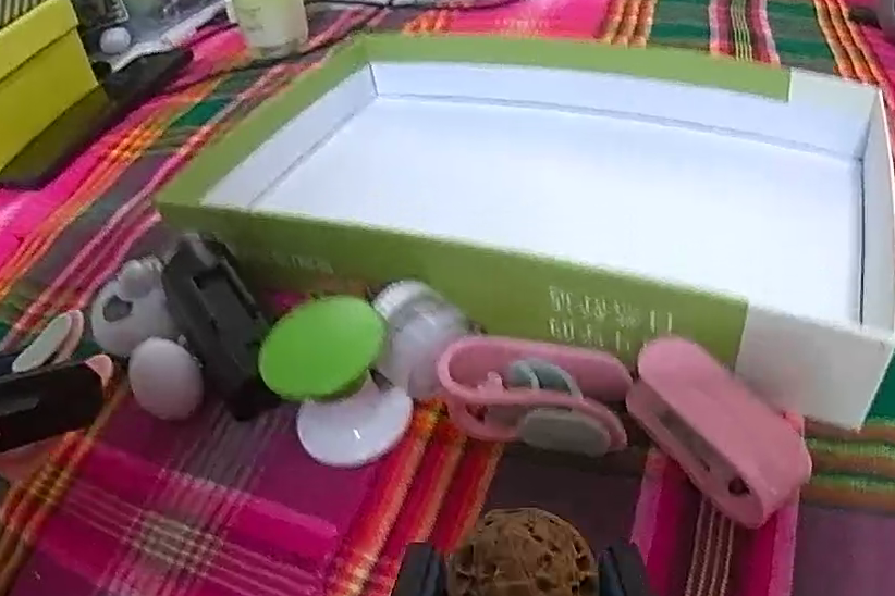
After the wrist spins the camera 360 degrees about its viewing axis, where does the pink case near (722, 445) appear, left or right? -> right
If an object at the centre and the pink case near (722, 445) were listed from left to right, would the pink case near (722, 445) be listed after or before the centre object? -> after
